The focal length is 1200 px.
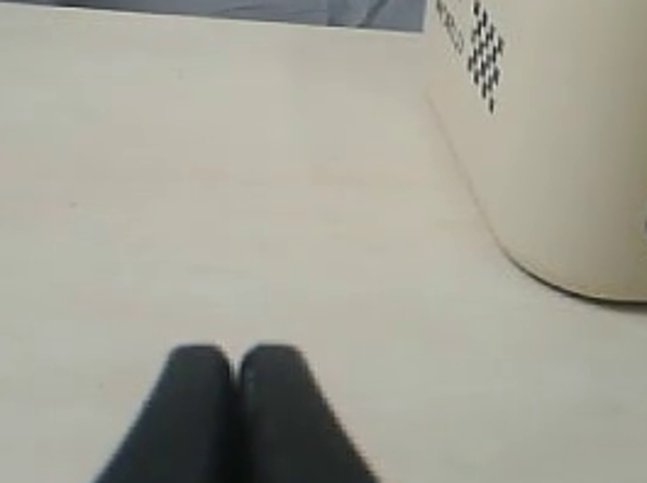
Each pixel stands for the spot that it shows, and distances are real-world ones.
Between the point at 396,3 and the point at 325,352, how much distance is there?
50.2 centimetres

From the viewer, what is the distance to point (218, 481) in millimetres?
93

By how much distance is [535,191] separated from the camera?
49.1 centimetres

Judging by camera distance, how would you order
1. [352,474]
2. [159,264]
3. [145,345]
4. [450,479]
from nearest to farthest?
[352,474] < [450,479] < [145,345] < [159,264]

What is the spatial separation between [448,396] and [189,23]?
13.15 inches

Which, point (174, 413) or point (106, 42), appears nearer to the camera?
point (174, 413)

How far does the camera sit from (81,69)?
63.1cm

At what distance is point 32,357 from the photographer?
0.43 m

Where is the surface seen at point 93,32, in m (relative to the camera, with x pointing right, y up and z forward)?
(-0.131, 0.119, 0.670)

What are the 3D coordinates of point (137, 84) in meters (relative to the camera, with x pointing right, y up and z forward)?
(-0.098, 0.083, 0.624)

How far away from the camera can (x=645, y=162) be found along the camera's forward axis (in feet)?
1.50

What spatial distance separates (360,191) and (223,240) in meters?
0.08

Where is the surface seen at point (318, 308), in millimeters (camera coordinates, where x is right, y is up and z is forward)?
(-2, -26, 479)

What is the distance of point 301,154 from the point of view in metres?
0.58

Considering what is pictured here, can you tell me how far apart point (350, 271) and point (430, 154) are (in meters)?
0.11

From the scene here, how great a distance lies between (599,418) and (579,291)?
0.07 metres

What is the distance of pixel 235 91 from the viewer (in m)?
0.63

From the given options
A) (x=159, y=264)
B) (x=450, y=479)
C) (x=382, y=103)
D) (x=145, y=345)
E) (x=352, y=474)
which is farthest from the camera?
(x=382, y=103)

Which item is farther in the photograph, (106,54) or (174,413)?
(106,54)

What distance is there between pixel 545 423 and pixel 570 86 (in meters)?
0.12

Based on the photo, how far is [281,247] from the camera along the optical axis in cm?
51.1

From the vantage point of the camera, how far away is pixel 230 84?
0.64 metres

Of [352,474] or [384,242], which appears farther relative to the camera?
[384,242]
